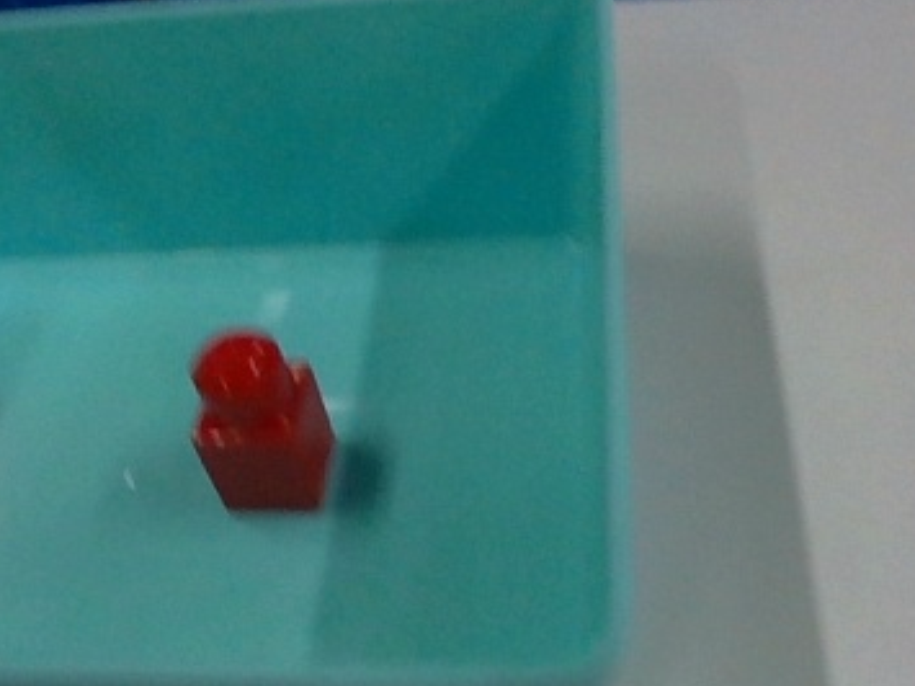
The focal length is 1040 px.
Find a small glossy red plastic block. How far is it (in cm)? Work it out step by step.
Position in the image: (261, 437)
Opposite edges: (196, 423), (327, 418)
Span in the image = √((327 - 196)² + (423 - 418)²) = 131 px
Physical span ≈ 3.9 cm
Distance = focal length · physical span / span in the image = 1040 · 3.9 / 131 = 31.0 cm
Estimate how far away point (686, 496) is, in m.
0.323
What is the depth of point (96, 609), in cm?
31.1
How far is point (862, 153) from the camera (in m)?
0.417
